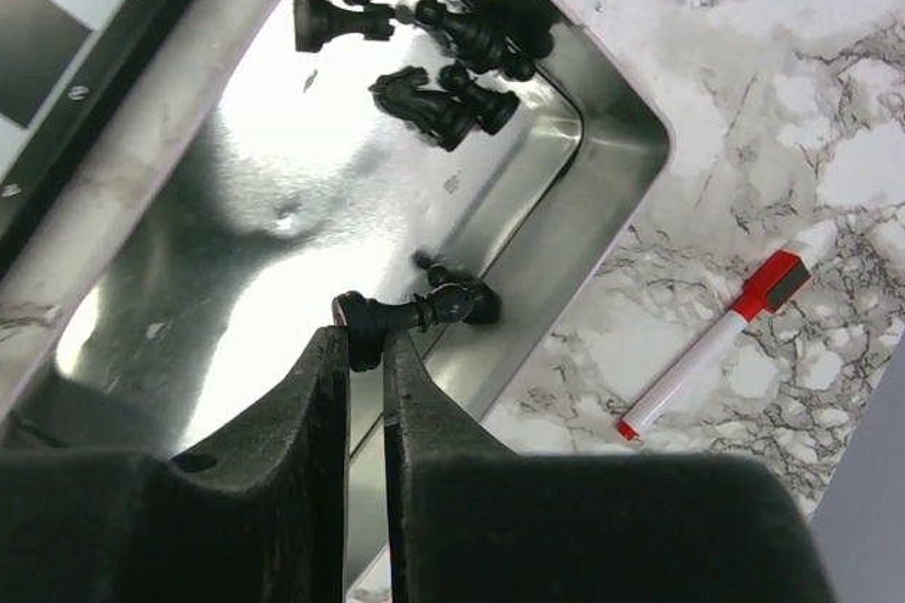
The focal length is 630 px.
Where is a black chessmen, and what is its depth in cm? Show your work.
Position in the image: (325, 20)
Opposite edges: (294, 20), (390, 20)
Apparent span = 390 - 294 = 96 px
Real span ≈ 2.8 cm
Distance = focal length · real span / apparent span = 630 · 2.8 / 96 = 18.4 cm
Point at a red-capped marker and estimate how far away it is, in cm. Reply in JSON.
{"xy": [783, 272], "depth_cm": 25.7}
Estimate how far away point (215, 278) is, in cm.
19.9
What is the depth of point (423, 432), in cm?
8.3
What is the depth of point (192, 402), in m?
0.21
